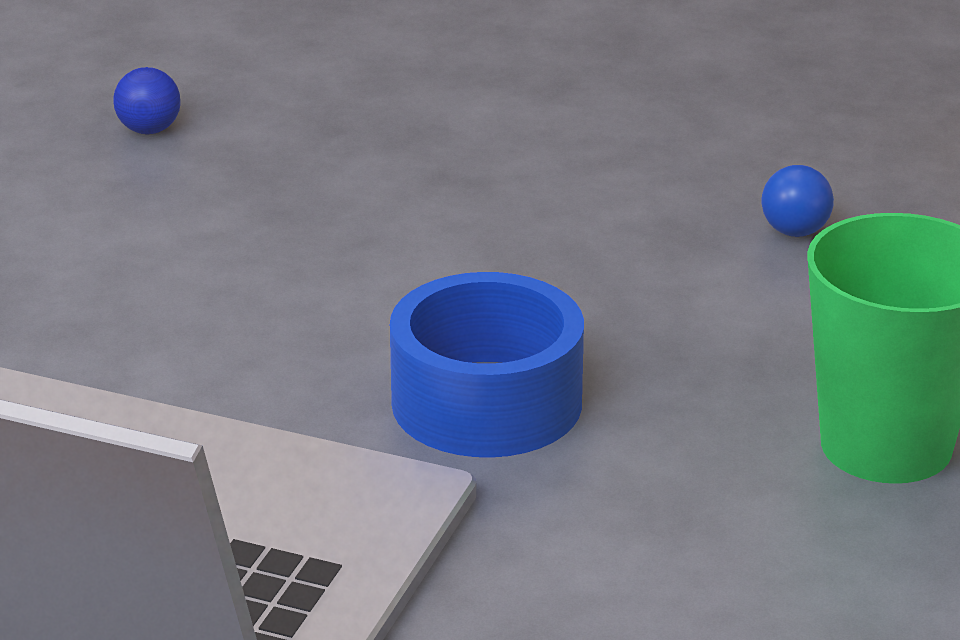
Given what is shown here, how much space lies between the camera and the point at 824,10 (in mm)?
1660

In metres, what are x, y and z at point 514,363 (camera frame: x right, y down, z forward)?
(0.017, 0.021, 1.209)

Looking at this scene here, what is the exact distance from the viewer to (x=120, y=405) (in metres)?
1.243

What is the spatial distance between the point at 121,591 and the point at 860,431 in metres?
0.398

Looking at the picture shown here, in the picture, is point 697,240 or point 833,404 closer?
point 833,404

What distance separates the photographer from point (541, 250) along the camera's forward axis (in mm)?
1395

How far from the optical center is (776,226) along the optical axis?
1395 mm

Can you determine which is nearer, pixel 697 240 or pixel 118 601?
pixel 118 601

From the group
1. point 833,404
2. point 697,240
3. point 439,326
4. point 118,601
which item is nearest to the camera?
point 118,601

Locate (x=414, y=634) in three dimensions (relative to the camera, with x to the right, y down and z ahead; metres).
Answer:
(-0.029, 0.139, 1.111)

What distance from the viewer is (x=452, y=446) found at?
122.6 centimetres

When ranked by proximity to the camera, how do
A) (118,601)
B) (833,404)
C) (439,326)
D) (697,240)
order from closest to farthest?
(118,601) → (833,404) → (439,326) → (697,240)

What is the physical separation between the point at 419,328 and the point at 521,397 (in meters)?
0.080

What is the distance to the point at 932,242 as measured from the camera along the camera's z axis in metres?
1.215

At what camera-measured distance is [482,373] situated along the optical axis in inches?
47.29

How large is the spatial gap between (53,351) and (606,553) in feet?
1.077

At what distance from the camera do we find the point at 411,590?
112.9 centimetres

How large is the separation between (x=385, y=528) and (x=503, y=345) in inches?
6.60

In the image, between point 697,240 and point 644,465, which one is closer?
point 644,465

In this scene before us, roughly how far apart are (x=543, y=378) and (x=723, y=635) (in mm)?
169

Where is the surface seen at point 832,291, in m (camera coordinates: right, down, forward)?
(0.162, -0.013, 1.157)

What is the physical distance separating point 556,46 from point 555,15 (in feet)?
0.153

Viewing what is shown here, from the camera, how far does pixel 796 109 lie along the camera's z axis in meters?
1.539
